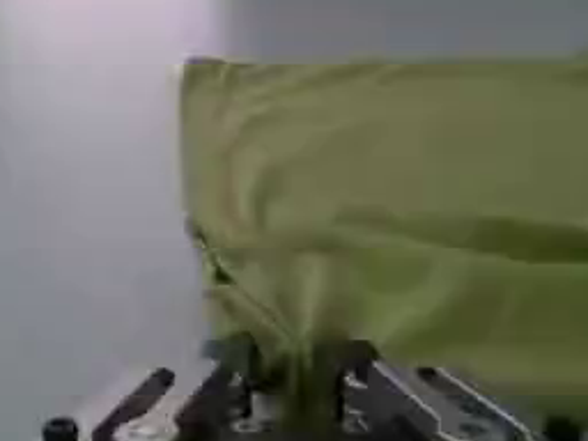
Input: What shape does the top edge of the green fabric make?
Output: It runs in a nearly straight line across the frame.
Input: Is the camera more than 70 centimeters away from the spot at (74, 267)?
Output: No
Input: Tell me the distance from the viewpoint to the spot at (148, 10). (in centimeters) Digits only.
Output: 59.1
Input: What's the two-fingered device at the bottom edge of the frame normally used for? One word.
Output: Gripping
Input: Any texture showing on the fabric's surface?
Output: Soft folds and wrinkles
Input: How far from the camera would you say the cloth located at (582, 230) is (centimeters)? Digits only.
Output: 31.4
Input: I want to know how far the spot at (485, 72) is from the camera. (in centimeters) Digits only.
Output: 47.2
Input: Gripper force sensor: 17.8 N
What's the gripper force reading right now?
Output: 17.8 N
